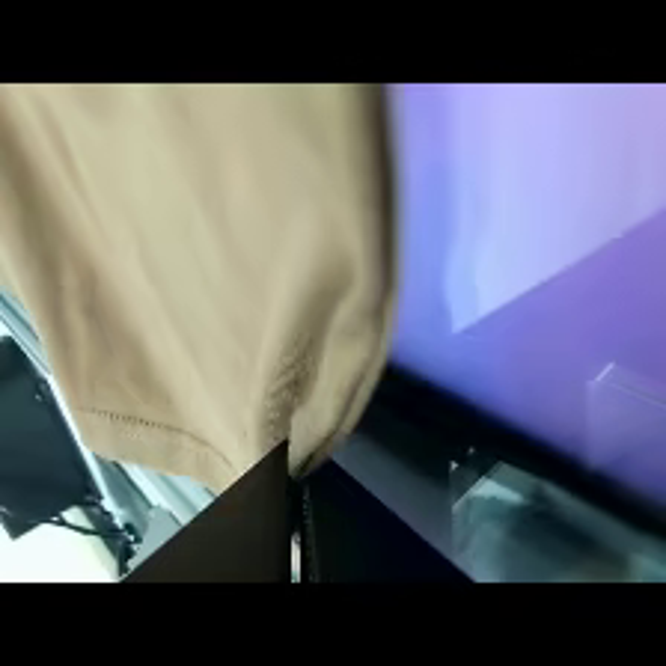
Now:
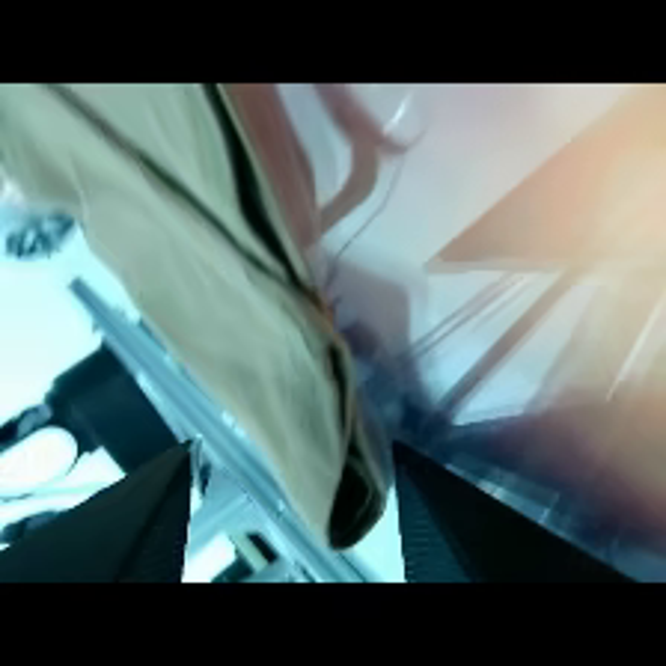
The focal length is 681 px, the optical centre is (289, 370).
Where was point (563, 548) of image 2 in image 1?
on the gripper
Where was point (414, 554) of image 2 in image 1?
on the gripper
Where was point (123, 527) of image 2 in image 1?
on the gripper
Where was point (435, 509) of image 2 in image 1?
on the gripper
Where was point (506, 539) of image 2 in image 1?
on the gripper
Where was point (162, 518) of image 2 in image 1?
on the gripper
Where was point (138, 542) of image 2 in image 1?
on the gripper
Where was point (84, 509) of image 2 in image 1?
on the gripper
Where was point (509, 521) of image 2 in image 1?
on the gripper
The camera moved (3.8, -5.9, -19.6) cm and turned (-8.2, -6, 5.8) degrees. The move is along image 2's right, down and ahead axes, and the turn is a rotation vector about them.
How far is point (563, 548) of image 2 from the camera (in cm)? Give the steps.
Match in image 1: it moves with the camera, so can't triangulate
Depth ≈ 13.2 cm
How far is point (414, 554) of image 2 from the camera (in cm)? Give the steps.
Match in image 1: it moves with the camera, so can't triangulate
Depth ≈ 17.8 cm
